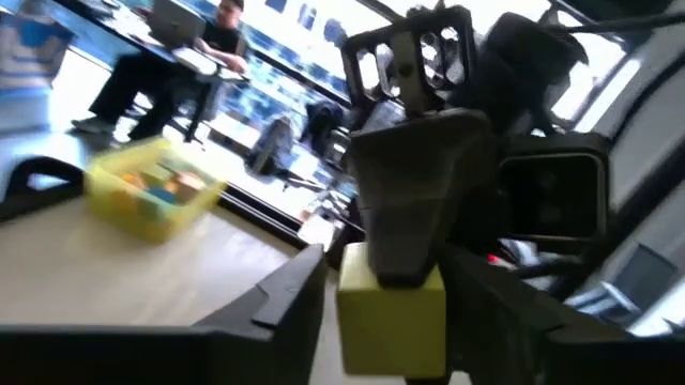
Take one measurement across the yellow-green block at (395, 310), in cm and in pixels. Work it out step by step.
Physical size ≈ 2.7 cm
Edge pixels: (337, 310), (445, 310)
Apparent size = 445 − 337 = 108 px
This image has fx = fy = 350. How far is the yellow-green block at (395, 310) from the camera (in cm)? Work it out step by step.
Depth = focal length × physical size / apparent size = 350 × 2.7 / 108 = 8.8 cm
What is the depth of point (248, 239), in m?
0.552
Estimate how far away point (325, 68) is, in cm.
294.1
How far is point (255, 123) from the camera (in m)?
3.109
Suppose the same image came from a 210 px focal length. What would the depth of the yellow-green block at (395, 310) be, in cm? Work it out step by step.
Depth = focal length × physical size / apparent size = 210 × 2.7 / 108 = 5.2 cm
